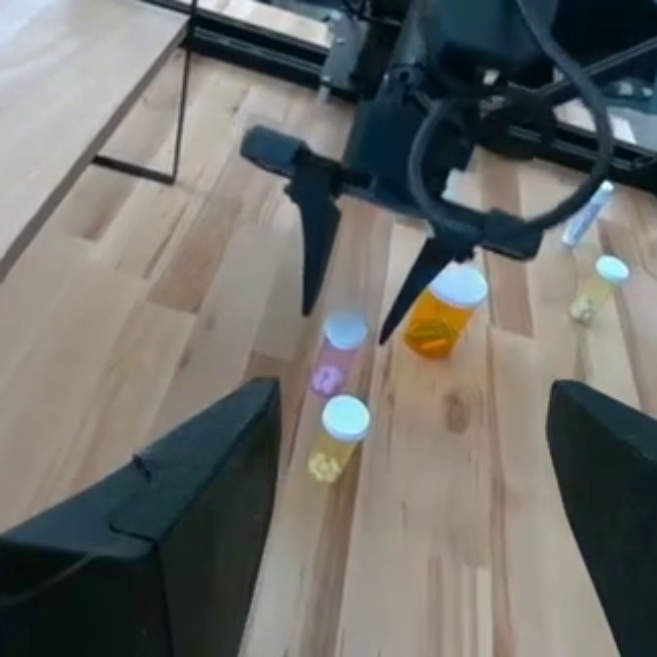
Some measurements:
Question: Is 20 centimeters more than the distance from the fingertips to the orange bottle at (439, 313)?
A) No B) Yes
Answer: A)

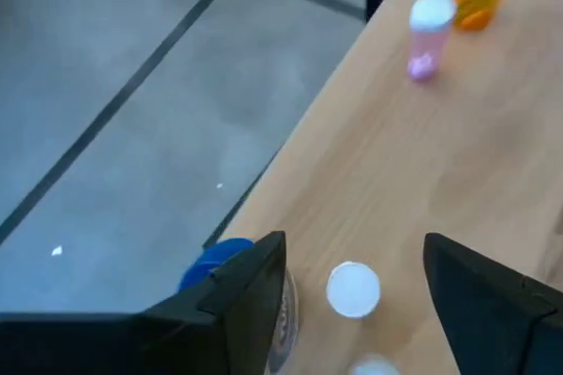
Question: Is 3 centimeters more than the distance from the fingertips to the white-capped bottle at (351, 289)?
A) No B) Yes
Answer: A)

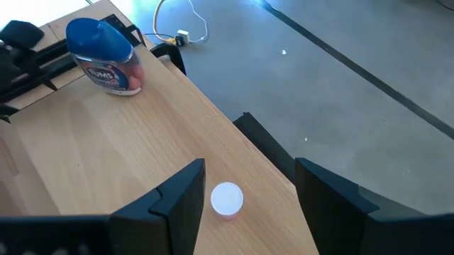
Question: Is 4 centimeters more than the distance from the fingertips to the white-capped pink bottle?
A) Yes B) No
Answer: B)

